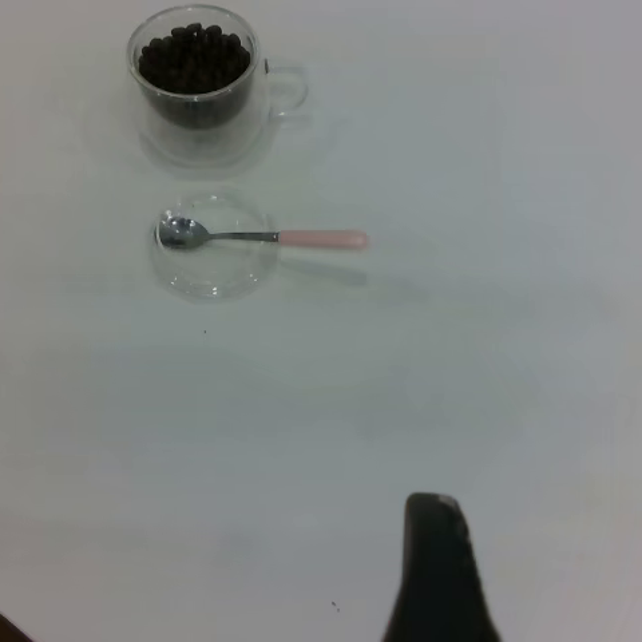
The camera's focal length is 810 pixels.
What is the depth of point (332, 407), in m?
0.493
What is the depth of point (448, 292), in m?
0.532
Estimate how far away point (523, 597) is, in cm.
44.2
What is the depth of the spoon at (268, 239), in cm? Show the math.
True size ≈ 14.2 cm
Edge pixels: (156, 231), (366, 247)
Size in pixels = sqrt((366 - 156)^2 + (247 - 231)^2) = 211 px
Distance from the camera = focal length * true size / size in pixels = 810 * 14.2 / 211 = 54.5 cm
